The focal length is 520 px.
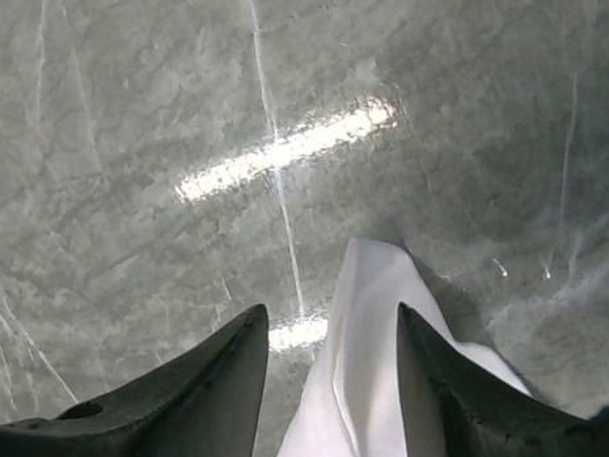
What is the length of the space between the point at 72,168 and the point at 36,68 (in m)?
0.04

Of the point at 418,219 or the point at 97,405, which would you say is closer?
the point at 97,405

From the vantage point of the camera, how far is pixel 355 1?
0.16m

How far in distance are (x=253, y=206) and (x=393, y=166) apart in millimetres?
55

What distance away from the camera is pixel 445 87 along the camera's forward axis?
15.5 centimetres

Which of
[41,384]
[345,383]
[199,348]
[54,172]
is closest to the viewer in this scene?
[199,348]

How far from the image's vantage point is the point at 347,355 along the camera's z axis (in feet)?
0.62

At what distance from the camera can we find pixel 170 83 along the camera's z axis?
18.9 centimetres

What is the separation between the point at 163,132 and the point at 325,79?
67 millimetres

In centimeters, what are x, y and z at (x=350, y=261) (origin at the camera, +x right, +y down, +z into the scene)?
(1.7, 1.2, 18.3)

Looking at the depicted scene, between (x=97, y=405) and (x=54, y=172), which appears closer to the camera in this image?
(x=97, y=405)

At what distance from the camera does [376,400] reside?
0.19m

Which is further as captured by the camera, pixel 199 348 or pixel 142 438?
pixel 199 348

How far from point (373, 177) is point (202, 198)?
68mm

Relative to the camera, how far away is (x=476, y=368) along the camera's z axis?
0.307 feet

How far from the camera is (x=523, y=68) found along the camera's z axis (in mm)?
146

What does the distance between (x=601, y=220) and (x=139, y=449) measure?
0.14 meters

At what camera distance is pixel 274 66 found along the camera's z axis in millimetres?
173

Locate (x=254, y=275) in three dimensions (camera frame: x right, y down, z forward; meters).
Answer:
(-0.019, 0.019, 0.203)

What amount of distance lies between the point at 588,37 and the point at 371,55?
6.2 cm

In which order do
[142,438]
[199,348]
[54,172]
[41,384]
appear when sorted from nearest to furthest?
[142,438] < [199,348] < [54,172] < [41,384]

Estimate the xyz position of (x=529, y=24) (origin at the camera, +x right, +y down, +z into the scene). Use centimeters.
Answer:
(6.3, -5.7, 14.2)

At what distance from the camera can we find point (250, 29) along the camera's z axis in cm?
17.2
